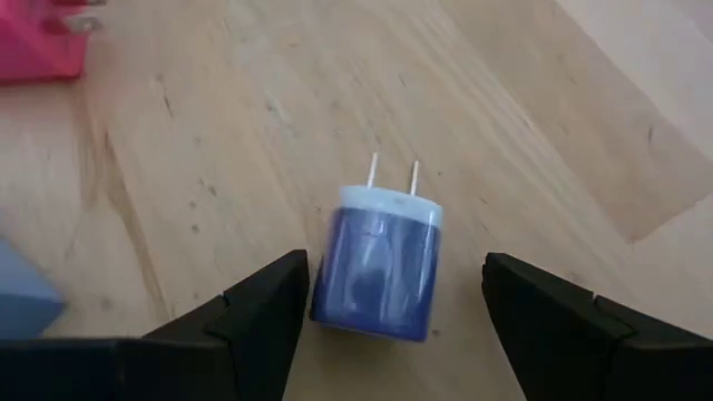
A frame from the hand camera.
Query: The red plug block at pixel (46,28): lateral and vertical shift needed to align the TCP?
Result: Left by 11.5 centimeters, then up by 6.9 centimeters
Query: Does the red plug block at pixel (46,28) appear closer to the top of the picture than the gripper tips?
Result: Yes
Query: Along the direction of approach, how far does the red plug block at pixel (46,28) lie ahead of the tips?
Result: 3.6 centimeters
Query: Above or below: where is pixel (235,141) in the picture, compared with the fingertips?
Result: Above
